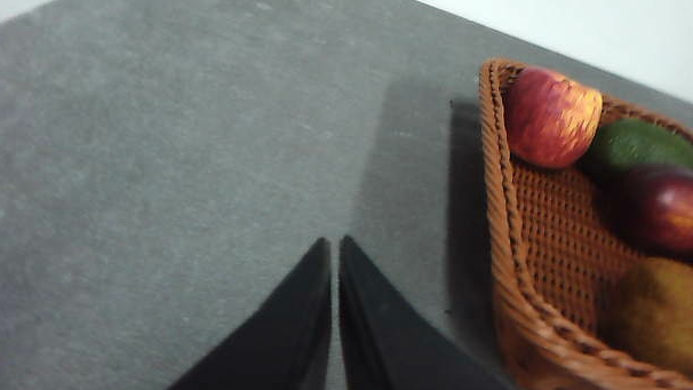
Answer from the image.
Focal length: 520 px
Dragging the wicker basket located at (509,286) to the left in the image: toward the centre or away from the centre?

toward the centre

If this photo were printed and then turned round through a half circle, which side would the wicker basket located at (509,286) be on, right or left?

left

